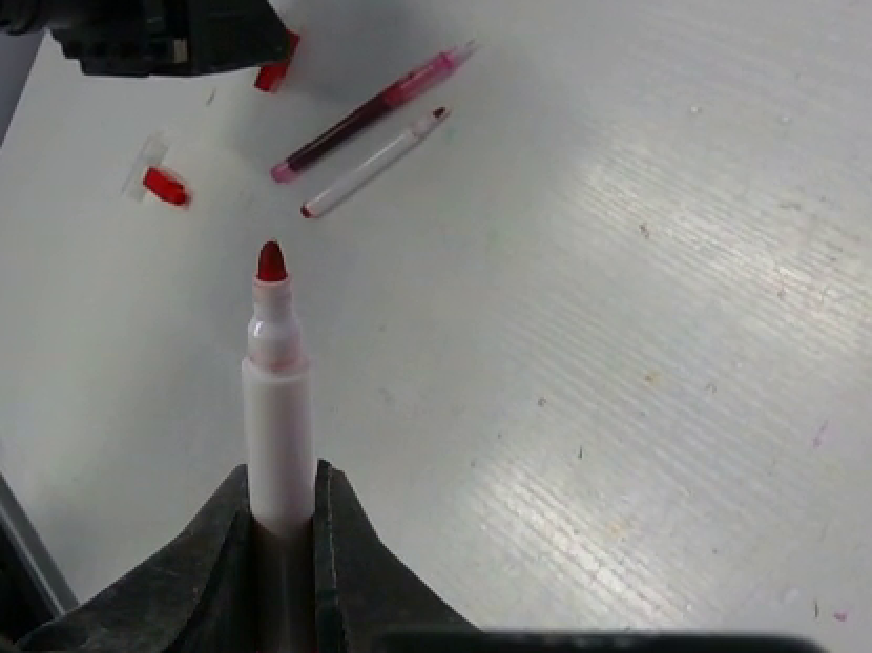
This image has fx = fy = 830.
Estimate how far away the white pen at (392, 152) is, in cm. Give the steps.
True span ≈ 8.8 cm
Edges: (304, 217), (448, 111)
Span in the image = sqrt((448 - 304)^2 + (217 - 111)^2) = 179 px
Distance = focal length * true span / span in the image = 830 * 8.8 / 179 = 40.8 cm
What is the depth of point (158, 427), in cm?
48.8
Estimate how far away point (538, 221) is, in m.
0.338
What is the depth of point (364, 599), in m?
0.085
